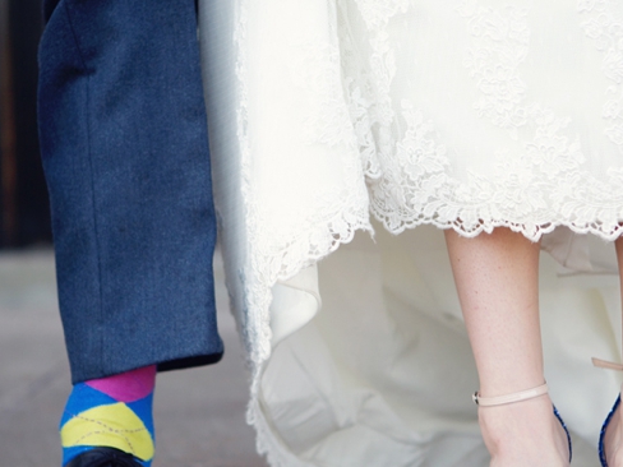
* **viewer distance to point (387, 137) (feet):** 4.0
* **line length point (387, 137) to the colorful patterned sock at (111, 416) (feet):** 1.1
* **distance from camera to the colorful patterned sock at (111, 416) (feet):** 4.2
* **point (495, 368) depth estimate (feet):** 3.9
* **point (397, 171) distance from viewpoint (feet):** 4.0
